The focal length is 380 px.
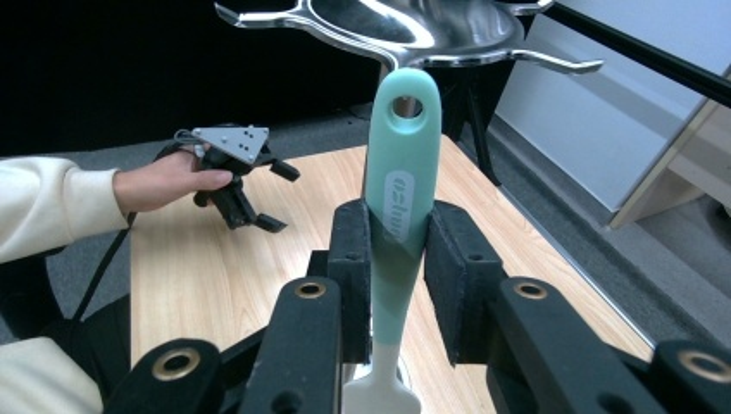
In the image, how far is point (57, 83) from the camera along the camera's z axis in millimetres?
1274

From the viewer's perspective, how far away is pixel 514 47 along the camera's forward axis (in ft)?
0.396

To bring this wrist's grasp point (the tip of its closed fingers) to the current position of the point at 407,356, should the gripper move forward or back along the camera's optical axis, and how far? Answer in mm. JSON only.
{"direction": "forward", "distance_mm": 334}

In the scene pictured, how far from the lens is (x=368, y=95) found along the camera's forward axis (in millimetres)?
1902

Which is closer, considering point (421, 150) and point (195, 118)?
point (421, 150)

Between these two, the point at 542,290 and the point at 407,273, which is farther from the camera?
the point at 407,273

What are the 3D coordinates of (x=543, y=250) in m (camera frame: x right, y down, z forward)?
(0.281, 0.070, 0.587)

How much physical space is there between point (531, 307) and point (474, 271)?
1.3 centimetres

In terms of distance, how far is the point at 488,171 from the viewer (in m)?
1.540

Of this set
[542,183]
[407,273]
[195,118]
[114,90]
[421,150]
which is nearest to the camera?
[421,150]

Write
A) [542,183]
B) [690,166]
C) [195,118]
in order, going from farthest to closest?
[542,183] → [195,118] → [690,166]

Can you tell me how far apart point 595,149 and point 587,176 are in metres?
0.123

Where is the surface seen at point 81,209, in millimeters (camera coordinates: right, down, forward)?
(-331, 4, 436)

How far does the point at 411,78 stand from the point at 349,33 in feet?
0.147

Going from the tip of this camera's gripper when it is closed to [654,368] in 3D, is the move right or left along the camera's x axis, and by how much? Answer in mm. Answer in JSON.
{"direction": "right", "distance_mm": 36}

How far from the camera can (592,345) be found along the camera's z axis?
0.055 m

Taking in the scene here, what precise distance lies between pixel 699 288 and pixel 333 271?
1775mm

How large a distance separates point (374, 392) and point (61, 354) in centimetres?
45.9

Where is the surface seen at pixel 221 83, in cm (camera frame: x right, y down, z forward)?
(-58.4, -50.1, 152.4)

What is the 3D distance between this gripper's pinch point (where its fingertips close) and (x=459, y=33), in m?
0.065

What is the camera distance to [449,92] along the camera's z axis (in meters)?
1.645

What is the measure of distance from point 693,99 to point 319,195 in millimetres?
1251

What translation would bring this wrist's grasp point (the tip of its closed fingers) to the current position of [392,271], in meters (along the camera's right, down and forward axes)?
(0.000, 0.014, 0.004)

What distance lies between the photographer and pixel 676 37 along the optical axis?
1169mm

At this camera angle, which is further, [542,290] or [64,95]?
[64,95]

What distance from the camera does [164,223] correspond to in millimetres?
557

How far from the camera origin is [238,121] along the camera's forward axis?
168.6cm
